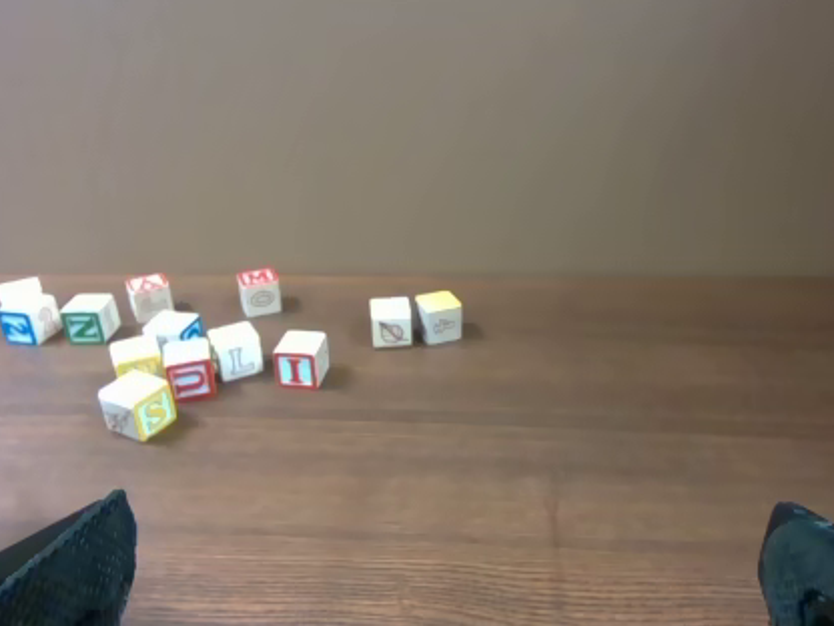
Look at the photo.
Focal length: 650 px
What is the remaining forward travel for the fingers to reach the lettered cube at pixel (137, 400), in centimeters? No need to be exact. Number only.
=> 26
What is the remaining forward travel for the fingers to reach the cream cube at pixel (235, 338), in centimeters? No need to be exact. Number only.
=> 33
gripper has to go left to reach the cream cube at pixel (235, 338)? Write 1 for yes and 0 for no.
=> 1
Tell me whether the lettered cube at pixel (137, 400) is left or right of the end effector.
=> left
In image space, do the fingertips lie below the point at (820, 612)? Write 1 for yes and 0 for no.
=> 0
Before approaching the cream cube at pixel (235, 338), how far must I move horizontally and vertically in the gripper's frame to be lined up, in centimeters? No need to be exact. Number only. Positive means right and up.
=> -15, -15
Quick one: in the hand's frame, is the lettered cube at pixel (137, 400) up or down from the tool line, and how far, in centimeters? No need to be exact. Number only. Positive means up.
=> -15
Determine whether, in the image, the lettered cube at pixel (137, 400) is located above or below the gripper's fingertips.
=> above
